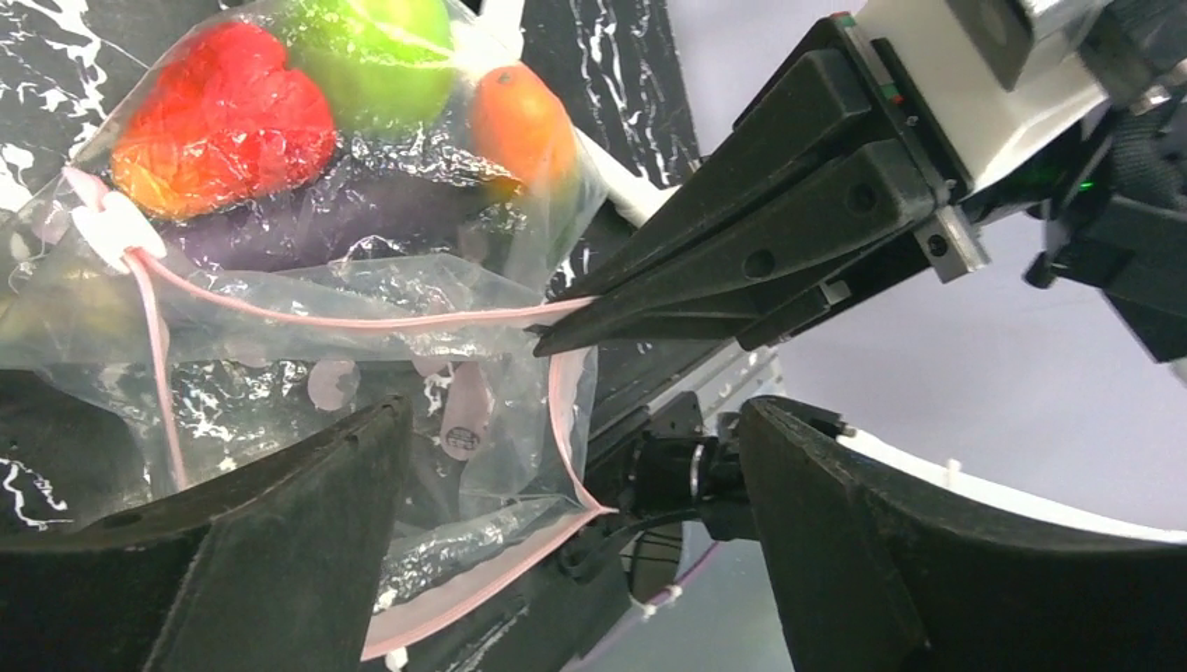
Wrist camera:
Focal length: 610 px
Q1. Let me know whether the red fruit @ <228, 133> exceeds 20 centimetres in width.
A1. No.

Q2. Could you estimate how far the green apple is from the camera?
A2. 23.7 centimetres.

Q3. Compute the depth of the red fruit @ <228, 133> in camera coordinates.
A3. 20.7 centimetres.

